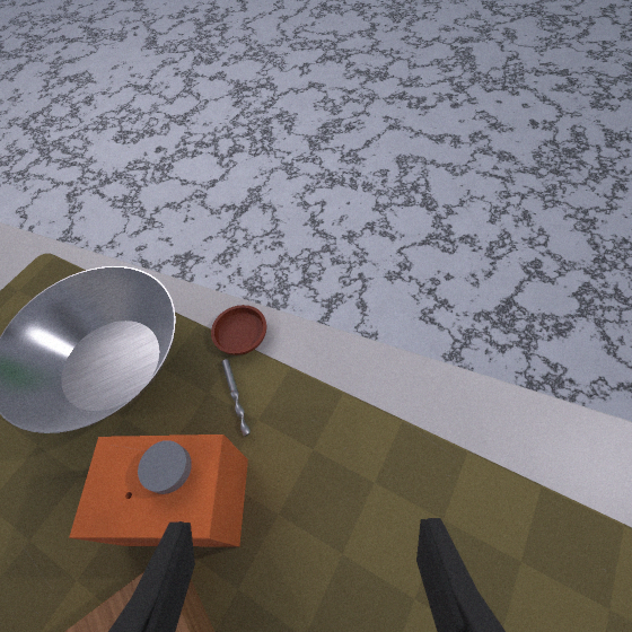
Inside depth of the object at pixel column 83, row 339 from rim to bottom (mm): 46
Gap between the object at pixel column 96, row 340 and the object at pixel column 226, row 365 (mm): 48
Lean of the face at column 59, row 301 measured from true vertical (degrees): 33
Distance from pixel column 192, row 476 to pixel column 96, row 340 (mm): 217
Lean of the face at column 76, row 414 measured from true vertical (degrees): 40
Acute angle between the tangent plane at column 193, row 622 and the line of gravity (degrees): 0
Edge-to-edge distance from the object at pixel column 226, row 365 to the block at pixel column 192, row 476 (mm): 18
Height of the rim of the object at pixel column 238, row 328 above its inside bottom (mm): 7
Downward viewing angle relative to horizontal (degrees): 57
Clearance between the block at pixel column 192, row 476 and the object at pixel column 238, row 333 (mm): 94
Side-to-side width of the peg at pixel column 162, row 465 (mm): 32
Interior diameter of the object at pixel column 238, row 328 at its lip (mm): 48
